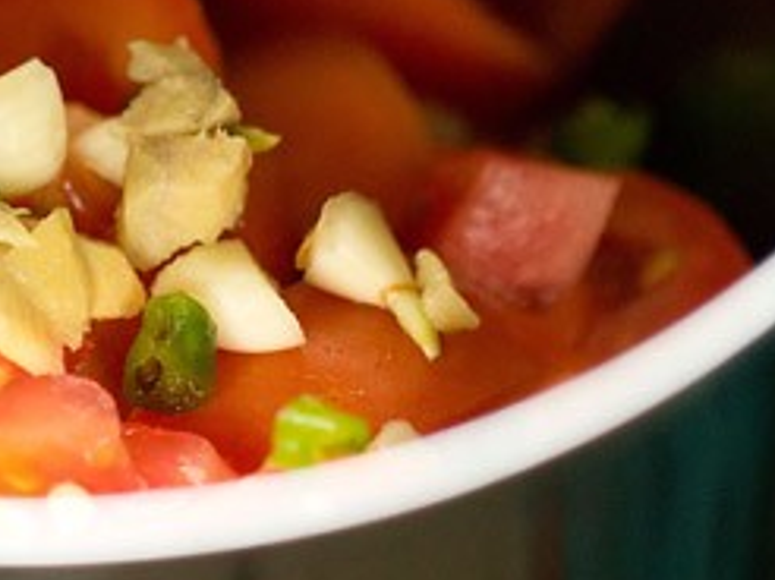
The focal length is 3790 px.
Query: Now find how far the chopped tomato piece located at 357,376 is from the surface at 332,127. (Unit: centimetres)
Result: 4.0
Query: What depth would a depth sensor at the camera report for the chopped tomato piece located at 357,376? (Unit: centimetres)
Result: 34.5
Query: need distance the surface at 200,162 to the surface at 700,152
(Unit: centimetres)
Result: 5.8
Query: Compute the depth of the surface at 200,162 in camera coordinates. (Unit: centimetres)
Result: 35.2
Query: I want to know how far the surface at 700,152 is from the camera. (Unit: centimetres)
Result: 37.8
